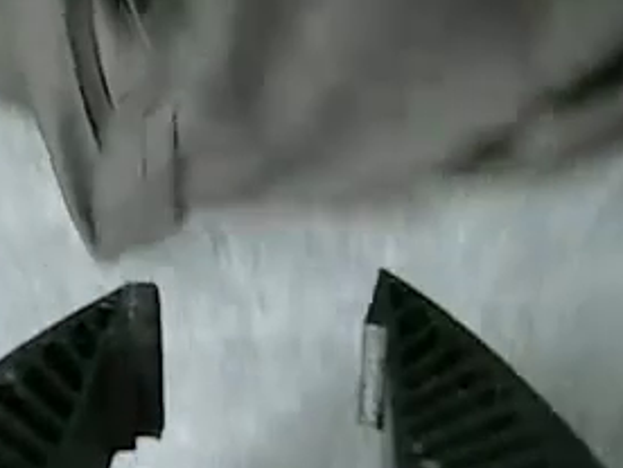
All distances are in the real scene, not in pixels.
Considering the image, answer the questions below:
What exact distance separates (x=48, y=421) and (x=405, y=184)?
156 mm

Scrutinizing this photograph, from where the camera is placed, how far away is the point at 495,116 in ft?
0.811

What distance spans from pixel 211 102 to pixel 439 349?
136 millimetres

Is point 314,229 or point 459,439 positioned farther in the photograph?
point 314,229

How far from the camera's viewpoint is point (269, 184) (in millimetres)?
248

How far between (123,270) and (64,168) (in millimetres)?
29

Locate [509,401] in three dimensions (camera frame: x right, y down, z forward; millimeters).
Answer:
(20, 17, 110)

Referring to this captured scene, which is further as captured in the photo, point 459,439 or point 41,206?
point 41,206

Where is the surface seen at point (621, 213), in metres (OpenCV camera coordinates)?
(0.073, -0.005, 0.254)

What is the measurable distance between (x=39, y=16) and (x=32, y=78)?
1.5 centimetres

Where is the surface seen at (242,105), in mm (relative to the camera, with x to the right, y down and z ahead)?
(-16, -30, 242)

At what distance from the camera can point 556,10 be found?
24.1cm

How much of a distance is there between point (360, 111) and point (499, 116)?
33mm

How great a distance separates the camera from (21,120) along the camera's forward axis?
24.2cm

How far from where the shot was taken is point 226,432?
10.39 inches

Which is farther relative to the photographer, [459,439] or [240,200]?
[240,200]

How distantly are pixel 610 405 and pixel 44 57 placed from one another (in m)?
0.161

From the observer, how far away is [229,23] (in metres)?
0.230

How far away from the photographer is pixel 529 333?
260 millimetres

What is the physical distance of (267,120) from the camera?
0.244 meters

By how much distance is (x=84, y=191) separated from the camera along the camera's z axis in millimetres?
246
